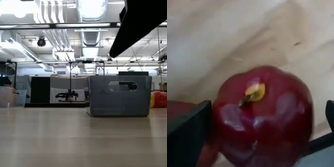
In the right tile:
distance left right from fingers to the dark red apple at column 264, row 114? (in centimeters) Just the number. Count left as positive.
Answer: 0.5
